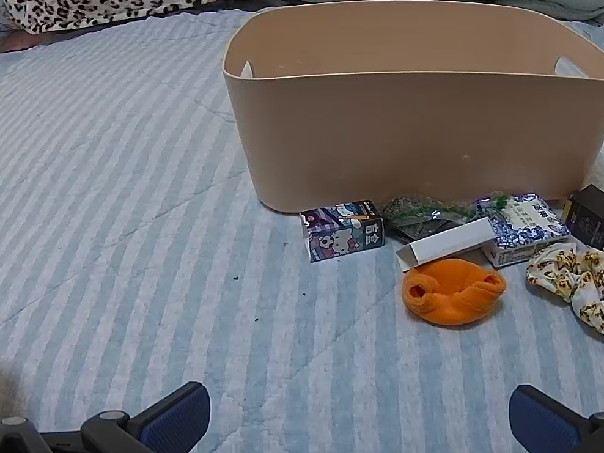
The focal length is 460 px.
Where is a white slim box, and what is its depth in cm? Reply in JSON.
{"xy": [447, 243], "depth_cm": 27.4}
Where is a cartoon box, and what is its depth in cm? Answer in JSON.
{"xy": [343, 231], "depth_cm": 28.9}
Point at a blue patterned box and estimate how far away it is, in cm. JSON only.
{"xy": [529, 228], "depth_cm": 29.4}
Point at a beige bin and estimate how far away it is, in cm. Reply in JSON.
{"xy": [422, 136], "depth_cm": 27.9}
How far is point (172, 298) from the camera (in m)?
0.28
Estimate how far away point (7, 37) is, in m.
0.70
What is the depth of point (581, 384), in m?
0.24
